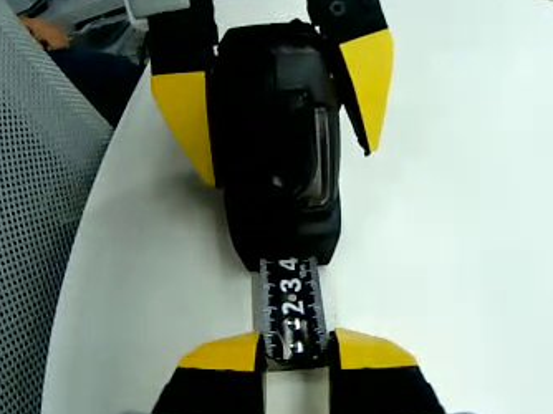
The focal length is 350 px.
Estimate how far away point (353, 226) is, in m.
0.164
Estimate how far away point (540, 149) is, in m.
0.193
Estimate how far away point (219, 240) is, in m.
0.162
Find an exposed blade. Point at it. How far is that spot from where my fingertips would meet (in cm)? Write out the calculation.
Where the fingertips would meet: pixel (310, 330), depth ≈ 12.5 cm
Exposed blade: pixel (290, 297), depth ≈ 12.7 cm
Forward = object depth − fingertip depth = 12.7 − 12.5 = 0.2 cm
Right of the fingertips ≈ -0.8 cm
Down from the fingertips ≈ -1.3 cm
Total distance = √(forward² + right² + down²) = √(0.2² + (-0.8)² + (-1.3)²) = 1.5 cm
